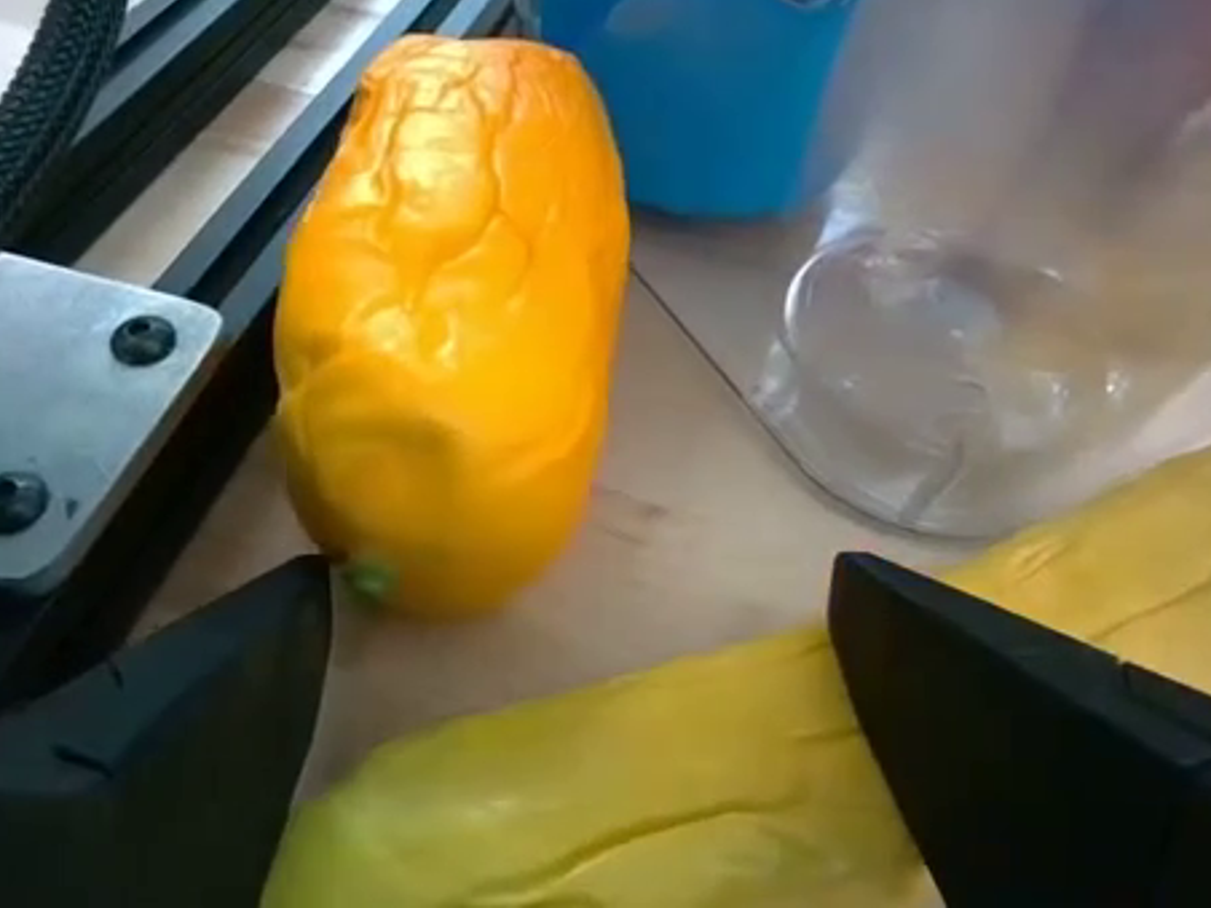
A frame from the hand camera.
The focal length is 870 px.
Planning a pinch grasp on the orange-coloured fruit near (451, 322): how wide is it in m? Just the number.
0.045

How long is the orange-coloured fruit near (451, 322) physically in m? Just the number.
0.084

Report the depth value at the blue container near (716, 79). Report lengths in m. Just the number.
0.159

Depth of the orange-coloured fruit near (451, 322) from the viewer in m? Just the number.
0.099

